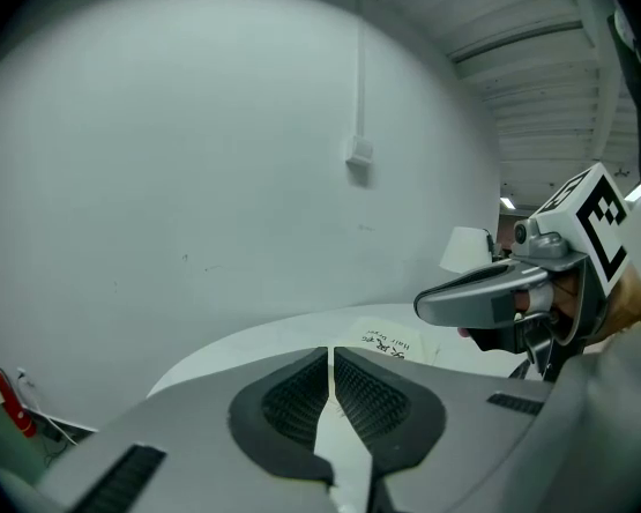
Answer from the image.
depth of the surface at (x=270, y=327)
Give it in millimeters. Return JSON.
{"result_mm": 502}
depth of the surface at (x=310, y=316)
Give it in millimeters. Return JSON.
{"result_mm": 586}
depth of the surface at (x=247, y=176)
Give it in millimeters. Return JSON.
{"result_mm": 456}
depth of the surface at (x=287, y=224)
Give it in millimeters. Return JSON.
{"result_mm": 526}
